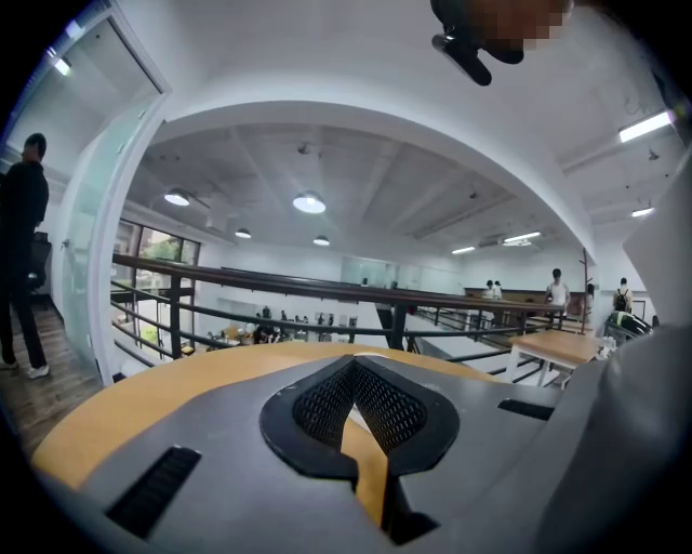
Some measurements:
How far apart are the point at (415, 193) and the point at (298, 141) in real space, point to point?
a) 10 feet
b) 18 feet
a)
How far apart are the point at (212, 248) and the point at (494, 358) in real space, point to point?
a) 28 feet
b) 7 feet
c) 11 feet
d) 18 feet
a)
How far apart are the point at (264, 256) and the point at (217, 276) in real space, point to point?
a) 62 feet
b) 33 feet
c) 18 feet
c)
